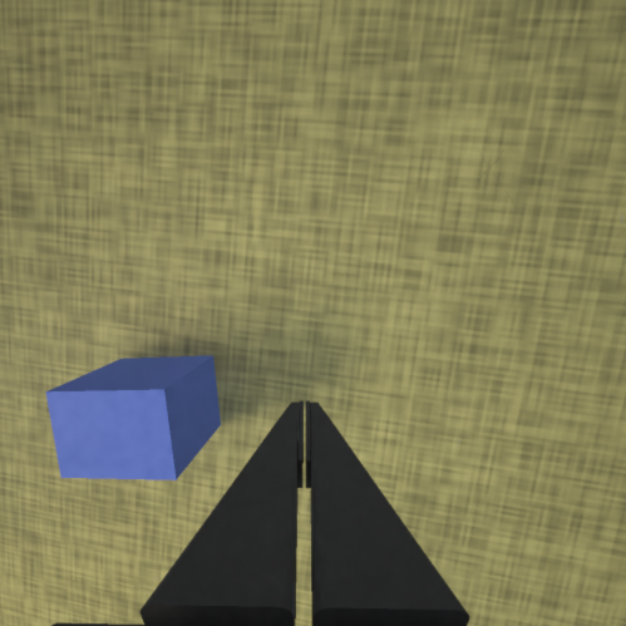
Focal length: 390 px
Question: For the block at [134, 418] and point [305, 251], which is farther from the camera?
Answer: point [305, 251]

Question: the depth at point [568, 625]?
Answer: around 23.0 cm

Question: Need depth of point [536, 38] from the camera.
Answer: around 18.8 cm

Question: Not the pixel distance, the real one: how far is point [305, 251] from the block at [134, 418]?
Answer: around 12.0 cm

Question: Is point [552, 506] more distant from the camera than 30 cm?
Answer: no

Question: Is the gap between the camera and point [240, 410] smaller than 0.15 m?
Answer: no

